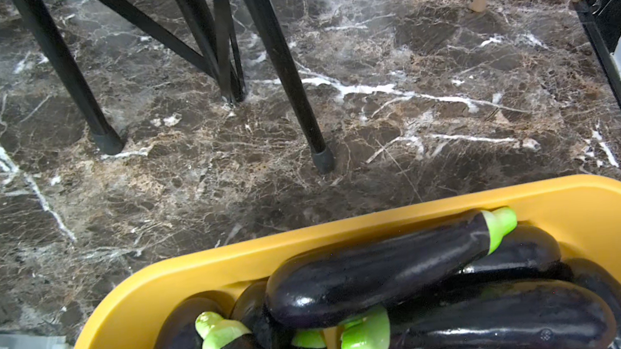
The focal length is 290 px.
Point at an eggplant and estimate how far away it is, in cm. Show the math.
Position in the image: (329, 283)
Opposite edges: (266, 304), (501, 238)
Size in pixels = √((501 − 266)² + (304 − 238)²) = 244 px
Real size ≈ 14.7 cm
Depth = focal length × real size ÷ size in pixels = 290 × 14.7 ÷ 244 = 17.5 cm
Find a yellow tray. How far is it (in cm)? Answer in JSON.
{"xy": [608, 224], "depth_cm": 20.1}
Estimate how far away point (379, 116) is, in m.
0.286
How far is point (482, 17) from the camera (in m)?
0.336
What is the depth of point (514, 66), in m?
0.311
